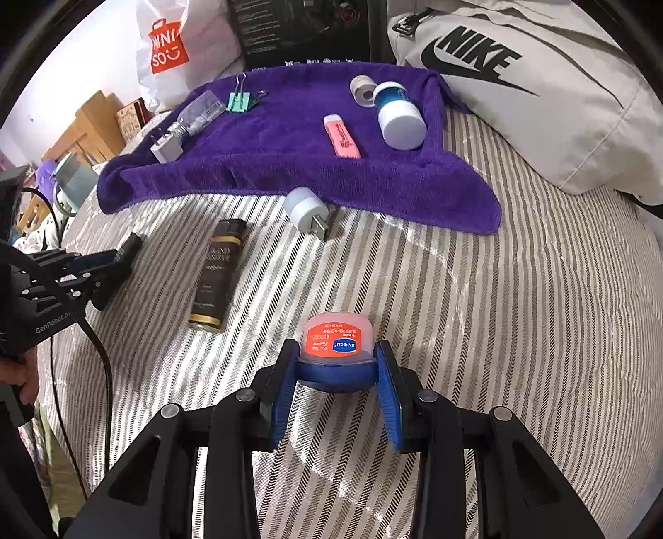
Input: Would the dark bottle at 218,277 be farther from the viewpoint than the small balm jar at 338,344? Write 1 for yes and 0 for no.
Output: 1
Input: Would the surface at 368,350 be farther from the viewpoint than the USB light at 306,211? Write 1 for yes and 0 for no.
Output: 0
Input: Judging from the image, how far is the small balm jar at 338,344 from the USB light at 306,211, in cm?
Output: about 8.0 centimetres
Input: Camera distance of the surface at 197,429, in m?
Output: about 0.061 metres
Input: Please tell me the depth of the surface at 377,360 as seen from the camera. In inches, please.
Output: about 4.0 inches
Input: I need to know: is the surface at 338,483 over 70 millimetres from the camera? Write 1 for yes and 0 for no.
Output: 1
